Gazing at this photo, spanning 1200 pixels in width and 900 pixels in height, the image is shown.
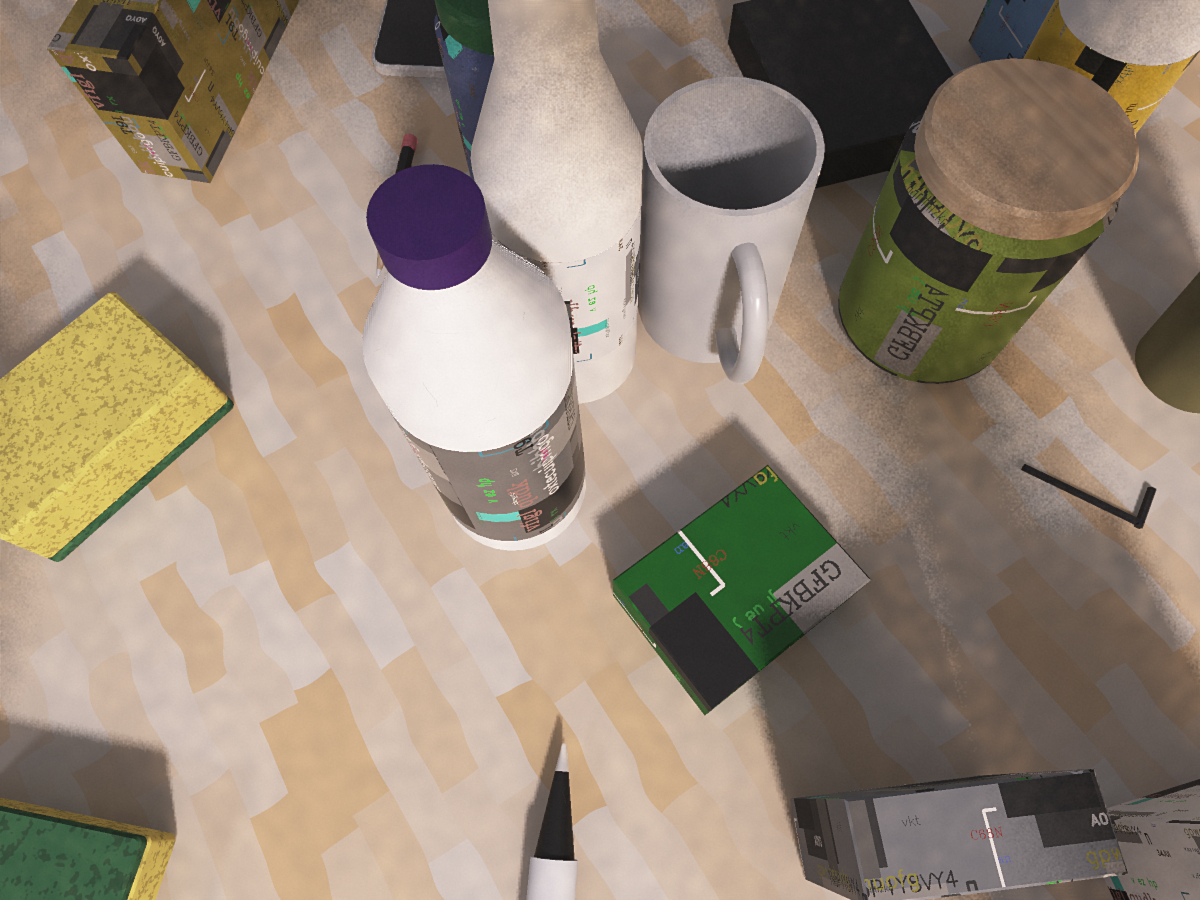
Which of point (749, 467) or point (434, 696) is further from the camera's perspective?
point (749, 467)

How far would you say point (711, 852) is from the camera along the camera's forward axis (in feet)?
1.061

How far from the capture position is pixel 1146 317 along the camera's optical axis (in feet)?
1.354

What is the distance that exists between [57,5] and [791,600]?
57.2 centimetres

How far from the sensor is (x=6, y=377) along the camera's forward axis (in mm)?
371

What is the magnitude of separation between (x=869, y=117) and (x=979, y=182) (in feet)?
0.525

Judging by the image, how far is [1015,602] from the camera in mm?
359

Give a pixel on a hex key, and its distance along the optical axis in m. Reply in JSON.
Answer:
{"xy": [1098, 502], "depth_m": 0.372}

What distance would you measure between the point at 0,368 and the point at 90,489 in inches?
4.45

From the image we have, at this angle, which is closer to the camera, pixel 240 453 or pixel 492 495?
pixel 492 495

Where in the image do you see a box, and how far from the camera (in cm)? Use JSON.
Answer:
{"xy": [958, 836], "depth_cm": 24.5}

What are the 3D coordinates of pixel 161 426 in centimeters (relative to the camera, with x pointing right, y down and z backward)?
(-19.9, -1.1, -37.2)

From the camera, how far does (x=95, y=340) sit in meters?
0.377

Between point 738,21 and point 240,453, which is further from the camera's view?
point 738,21

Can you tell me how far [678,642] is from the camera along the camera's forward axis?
32.5cm

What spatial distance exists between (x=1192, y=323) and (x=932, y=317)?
0.116 meters

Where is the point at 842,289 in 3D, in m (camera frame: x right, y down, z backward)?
(0.120, -0.079, -0.406)

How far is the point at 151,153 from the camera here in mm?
445

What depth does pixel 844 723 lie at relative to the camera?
341 mm
